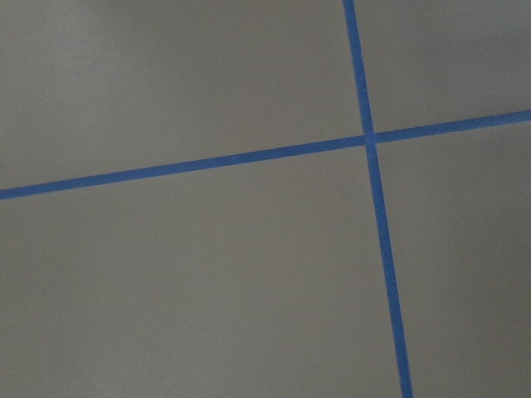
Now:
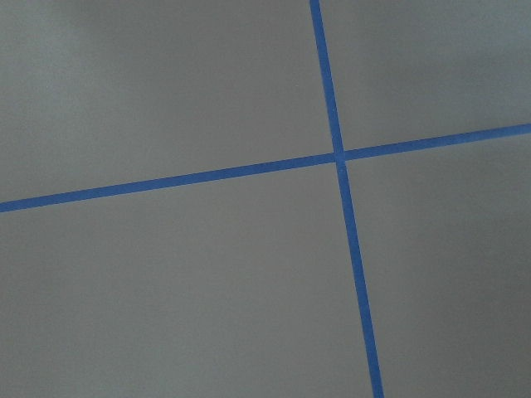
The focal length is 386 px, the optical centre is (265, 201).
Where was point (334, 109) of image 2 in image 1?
[364, 89]
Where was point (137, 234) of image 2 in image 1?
[158, 219]
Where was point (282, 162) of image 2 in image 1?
[308, 145]
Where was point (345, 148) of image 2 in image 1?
[375, 131]
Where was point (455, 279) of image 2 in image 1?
[493, 270]
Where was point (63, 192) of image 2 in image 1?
[83, 177]
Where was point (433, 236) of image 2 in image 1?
[469, 224]
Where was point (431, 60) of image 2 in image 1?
[469, 36]
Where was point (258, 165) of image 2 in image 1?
[283, 148]
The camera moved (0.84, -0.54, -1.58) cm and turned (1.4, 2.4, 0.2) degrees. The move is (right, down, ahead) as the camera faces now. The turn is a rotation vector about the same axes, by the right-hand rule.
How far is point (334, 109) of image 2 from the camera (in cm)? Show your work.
Same point in image 1: (364, 89)
Lens distortion: small
Corrected for the turn = (364, 89) rotated by (-1.4, -2.4, -0.2) degrees = (346, 100)
Disparity in x = 346 - 334 = 12 px
Pixels from centre = 346 - 265 = 81 px
Depth = (focal length * move right - pixels from centre * move ahead) / disparity = (386 * 0.84 - 81 * (-1.58)) / 12 = (324.24 - (-127.98)) / 12 = 452.22 / 12 = 37.7 cm
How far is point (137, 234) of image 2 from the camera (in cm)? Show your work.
Same point in image 1: (158, 219)
Lens distortion: small
Corrected for the turn = (158, 219) rotated by (-1.4, -2.4, -0.2) degrees = (140, 229)
Disparity in y = 229 - 234 = -5 px, too small to triangulate
Estimated depth: about 38.3 cm
